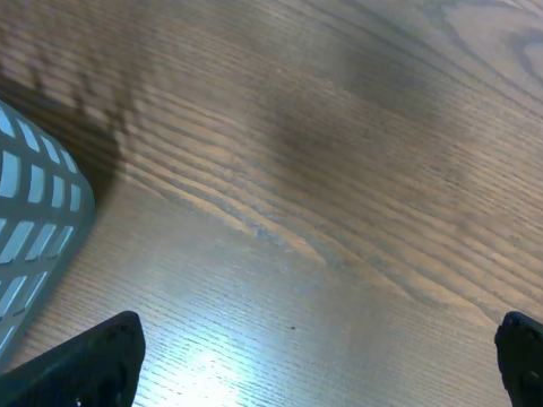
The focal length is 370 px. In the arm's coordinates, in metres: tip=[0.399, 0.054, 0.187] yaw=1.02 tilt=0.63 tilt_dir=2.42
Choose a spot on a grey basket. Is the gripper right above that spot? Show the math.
Grey basket: pixel (24, 209)
Spot straight below the gripper: (285, 287)
Error right in the image ≈ -0.137 m
Error up in the image ≈ 0.044 m
Image right, in the arm's axes = (cos(yaw), sin(yaw)) = (cos(1.02), sin(1.02)) = (0.523, 0.852)
Image up, in the arm's axes = (-sin(yaw), cos(yaw)) = (-0.852, 0.523)
Move = error right * image right + error up * image up = -0.137 * (0.523, 0.852) + 0.044 * (-0.852, 0.523) = (-0.109, -0.094) m
Target = tip + move = (0.399, 0.054) + (-0.109, -0.094) = (0.290, -0.040) m
Distance to move = sqrt((-0.109)^2 + (-0.094)^2) = 0.144 m
Lined up (within 0.02 m)? 0.144 >= 0.02, so no
